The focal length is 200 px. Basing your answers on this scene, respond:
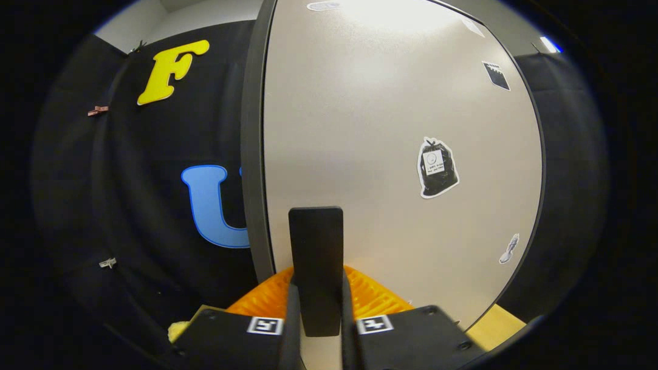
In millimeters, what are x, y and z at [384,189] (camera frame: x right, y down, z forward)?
(42, 4, 146)

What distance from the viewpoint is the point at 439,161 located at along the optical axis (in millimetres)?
161

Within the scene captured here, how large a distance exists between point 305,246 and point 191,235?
61.2cm

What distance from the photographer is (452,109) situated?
6.18 inches

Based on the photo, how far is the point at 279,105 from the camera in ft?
0.430

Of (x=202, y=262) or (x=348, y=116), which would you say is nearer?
(x=348, y=116)

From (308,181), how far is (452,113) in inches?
6.20

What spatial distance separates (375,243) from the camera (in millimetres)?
151

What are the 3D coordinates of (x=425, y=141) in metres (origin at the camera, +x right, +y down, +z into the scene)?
(0.084, -0.043, 0.155)

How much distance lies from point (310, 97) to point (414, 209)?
0.421 feet

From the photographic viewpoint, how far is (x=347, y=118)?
13.7cm

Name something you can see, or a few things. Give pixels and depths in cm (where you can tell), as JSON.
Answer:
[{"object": "black booth cloth", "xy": [127, 199]}, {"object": "flat black upright handle", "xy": [316, 248], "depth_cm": 10.6}, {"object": "shoe cabinet door", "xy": [389, 126]}, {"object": "dark edge strip", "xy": [253, 138]}]

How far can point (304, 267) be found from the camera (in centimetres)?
10.6

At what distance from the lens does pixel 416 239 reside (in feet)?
0.509

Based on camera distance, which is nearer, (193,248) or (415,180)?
(415,180)

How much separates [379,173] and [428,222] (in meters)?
0.068

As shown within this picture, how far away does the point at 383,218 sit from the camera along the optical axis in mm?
149
